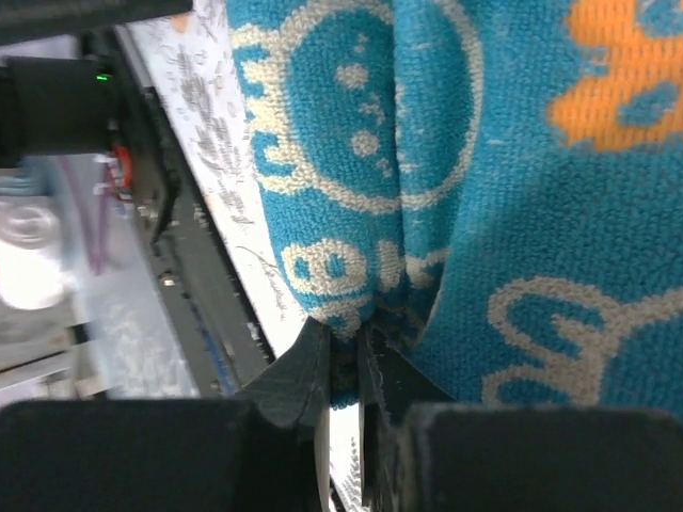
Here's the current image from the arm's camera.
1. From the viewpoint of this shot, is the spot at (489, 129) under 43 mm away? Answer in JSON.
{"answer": false}
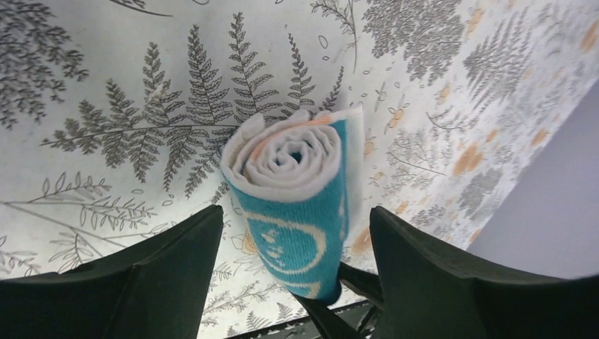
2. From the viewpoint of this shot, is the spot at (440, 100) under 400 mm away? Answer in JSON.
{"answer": true}
